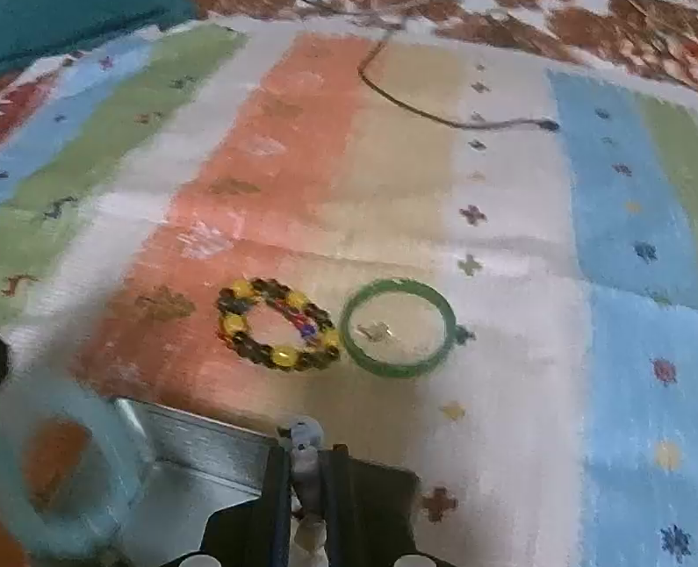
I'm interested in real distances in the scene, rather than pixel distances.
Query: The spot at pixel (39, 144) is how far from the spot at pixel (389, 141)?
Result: 37.3 centimeters
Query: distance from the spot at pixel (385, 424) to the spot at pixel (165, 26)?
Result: 68.6 centimeters
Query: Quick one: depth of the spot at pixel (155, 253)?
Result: 37.7 centimeters
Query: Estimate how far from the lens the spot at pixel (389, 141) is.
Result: 48.1 centimeters
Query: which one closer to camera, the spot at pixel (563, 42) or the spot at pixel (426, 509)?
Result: the spot at pixel (426, 509)
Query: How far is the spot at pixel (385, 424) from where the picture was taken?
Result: 28.9 centimeters
